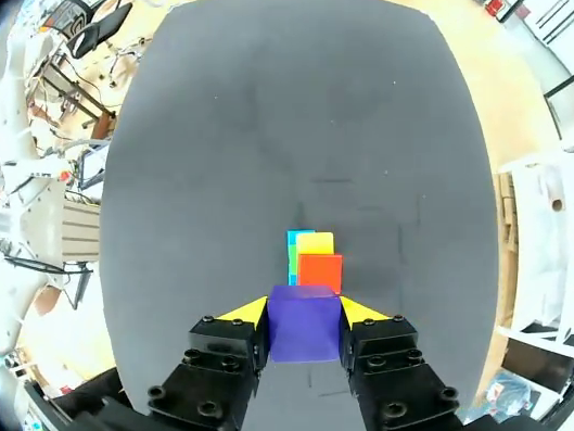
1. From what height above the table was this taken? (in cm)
27.9 cm
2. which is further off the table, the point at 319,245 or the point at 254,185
The point at 319,245
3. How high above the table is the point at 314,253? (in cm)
8.6 cm
